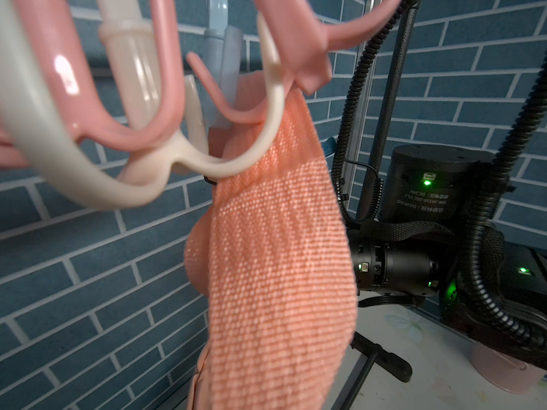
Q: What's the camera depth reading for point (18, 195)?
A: It's roughly 19.5 centimetres from the lens.
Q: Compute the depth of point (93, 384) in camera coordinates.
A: Its depth is about 29.5 centimetres.
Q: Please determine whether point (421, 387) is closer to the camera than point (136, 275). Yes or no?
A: no
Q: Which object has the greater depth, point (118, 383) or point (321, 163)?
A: Point (118, 383) lies farther out.
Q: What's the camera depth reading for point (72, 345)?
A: 26.2 centimetres, roughly.
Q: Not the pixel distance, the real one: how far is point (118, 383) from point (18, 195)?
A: Straight line: 30.1 centimetres.
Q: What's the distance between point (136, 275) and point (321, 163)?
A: 32.6 centimetres or so.
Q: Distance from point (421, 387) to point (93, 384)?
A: Straight line: 58.1 centimetres.
